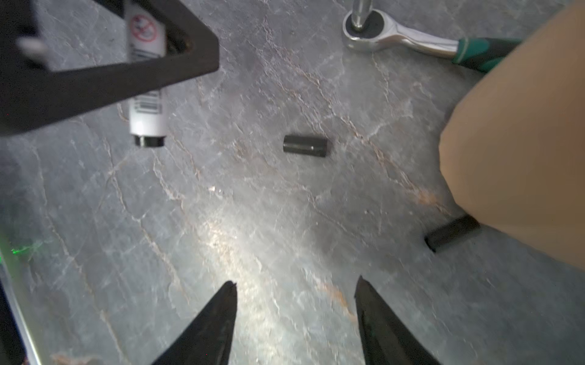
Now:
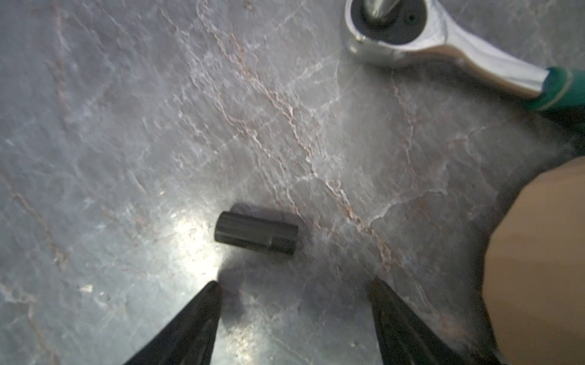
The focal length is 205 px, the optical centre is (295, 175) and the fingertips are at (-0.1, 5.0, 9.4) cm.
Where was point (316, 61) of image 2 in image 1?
[330, 54]
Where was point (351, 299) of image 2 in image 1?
[362, 184]
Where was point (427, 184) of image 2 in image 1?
[400, 112]
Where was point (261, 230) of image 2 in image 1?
[307, 142]
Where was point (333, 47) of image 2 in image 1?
[339, 46]
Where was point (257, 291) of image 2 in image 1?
[306, 183]
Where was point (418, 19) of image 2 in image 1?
[379, 24]
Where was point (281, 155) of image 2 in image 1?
[314, 105]
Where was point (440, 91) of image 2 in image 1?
[401, 61]
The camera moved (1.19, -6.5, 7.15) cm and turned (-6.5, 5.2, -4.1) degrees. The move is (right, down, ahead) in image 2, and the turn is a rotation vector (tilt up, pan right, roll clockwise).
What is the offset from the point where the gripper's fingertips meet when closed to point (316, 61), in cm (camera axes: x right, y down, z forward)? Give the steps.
Match in image 1: (330, 54)
Lens distortion: small, but non-square pixels can throw off triangulation
Estimated depth ≈ 9.4 cm
Right of the camera ≈ 1.0 cm
Down from the camera ≈ -4.9 cm
From the fingertips = (right, down, depth) - fingertips = (1.0, -4.9, 9.4) - (-0.1, 5.0, 9.4) = (1.1, -9.9, 0.0) cm
Between the fingers? no
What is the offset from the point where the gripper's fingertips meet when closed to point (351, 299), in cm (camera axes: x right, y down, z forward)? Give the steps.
Match in image 1: (362, 184)
Lens distortion: small
With the camera's turn undone = (362, 184) rotated by (6.5, -5.2, 4.1) degrees = (342, 165)
Disparity in y = 165 - 299 = -134 px
Pixels from centre = 165 - 175 = -10 px
Depth = (focal length * move down - pixels from centre * move ahead) / disparity = (205 * (-6.5) - (-10) * 7.15) / (-134) = (-1332.5 - (-71.5)) / (-134) = -1261 / (-134) = 9.4 cm
Right of the camera ≈ 2.6 cm
Down from the camera ≈ 5.3 cm
From the fingertips = (right, down, depth) - fingertips = (2.6, 5.3, 9.4) - (-0.1, 5.0, 9.4) = (2.7, 0.3, 0.0) cm
Between the fingers? maybe
